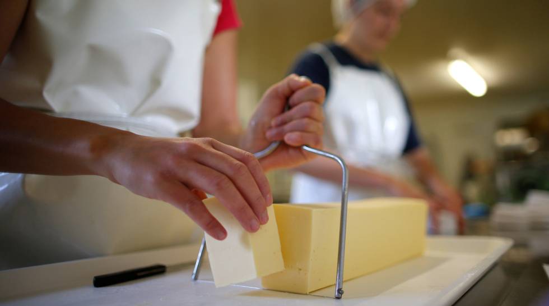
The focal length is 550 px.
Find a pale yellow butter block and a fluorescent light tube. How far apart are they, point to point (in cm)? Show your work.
Pale yellow butter block: at (363, 240), depth: about 83.1 cm
Fluorescent light tube: at (467, 77), depth: about 453.6 cm
Offset in the image plane: about 165.2 cm
Depth offset = 453.6 - 83.1 = 370.5 cm
Straight-line distance = sqrt(offset in the image plane^2 + depth offset^2) = sqrt(165.2^2 + 370.5^2) = 405.7 cm
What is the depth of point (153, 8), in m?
0.89
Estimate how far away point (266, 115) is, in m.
0.87
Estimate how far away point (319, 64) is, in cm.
166.6
